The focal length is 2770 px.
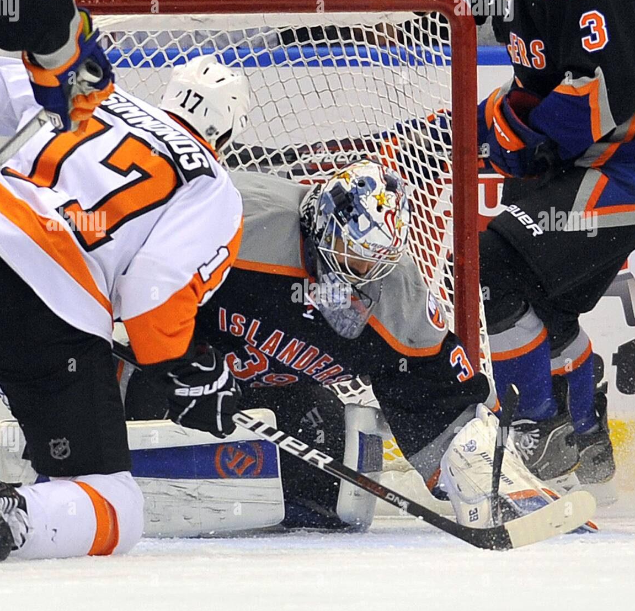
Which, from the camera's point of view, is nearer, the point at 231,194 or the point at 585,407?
the point at 231,194

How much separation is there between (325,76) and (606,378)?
1485 mm

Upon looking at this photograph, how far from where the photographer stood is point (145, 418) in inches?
239

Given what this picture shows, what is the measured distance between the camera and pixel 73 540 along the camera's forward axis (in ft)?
15.1

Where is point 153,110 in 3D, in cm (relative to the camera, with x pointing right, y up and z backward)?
(-30, 36, -515)

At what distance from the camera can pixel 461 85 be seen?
585 centimetres

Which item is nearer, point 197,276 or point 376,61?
point 197,276

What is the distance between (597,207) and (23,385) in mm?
1767

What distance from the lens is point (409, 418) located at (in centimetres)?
579

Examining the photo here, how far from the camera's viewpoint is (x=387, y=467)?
256 inches

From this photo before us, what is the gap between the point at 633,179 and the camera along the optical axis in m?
6.33

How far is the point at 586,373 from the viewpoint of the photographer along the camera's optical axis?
22.2 feet

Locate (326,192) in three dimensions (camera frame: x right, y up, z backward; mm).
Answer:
(19, 223, -5486)

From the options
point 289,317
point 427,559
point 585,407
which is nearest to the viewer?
point 427,559

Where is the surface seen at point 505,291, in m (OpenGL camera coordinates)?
(0.43, 0.03, -6.40)

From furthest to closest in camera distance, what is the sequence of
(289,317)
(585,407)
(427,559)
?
(585,407)
(289,317)
(427,559)

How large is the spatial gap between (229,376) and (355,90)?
1228mm

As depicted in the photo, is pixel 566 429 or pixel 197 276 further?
pixel 566 429

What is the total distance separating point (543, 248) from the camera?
20.5 ft

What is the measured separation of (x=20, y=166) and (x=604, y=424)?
231 centimetres

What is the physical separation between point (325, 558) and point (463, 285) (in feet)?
4.31

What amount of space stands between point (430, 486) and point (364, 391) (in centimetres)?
57

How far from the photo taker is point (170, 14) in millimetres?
5660
